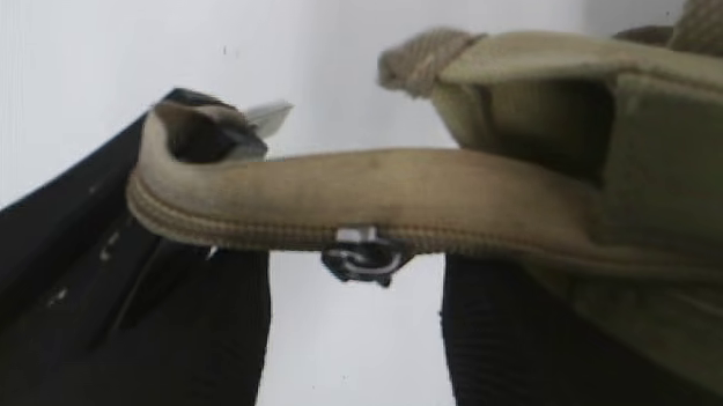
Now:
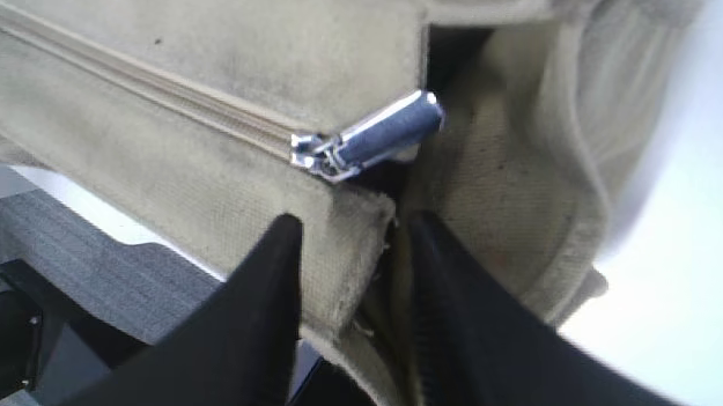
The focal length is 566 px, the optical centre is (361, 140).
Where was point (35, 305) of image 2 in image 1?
out of view
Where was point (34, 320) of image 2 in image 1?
out of view
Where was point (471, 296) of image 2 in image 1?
on the gripper
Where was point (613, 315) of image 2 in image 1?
out of view
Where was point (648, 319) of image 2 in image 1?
out of view
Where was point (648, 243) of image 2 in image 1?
out of view
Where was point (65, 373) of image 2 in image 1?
out of view
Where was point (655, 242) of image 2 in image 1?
out of view
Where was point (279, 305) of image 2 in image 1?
on the gripper
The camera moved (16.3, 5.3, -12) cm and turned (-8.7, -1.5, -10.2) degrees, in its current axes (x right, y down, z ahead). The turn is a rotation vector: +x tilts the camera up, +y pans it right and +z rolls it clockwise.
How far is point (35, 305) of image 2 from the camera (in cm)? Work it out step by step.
In image 1: out of view, so can't triangulate
Depth ≈ 52.4 cm
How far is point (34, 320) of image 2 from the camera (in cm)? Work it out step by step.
In image 1: out of view, so can't triangulate
Depth ≈ 52.0 cm
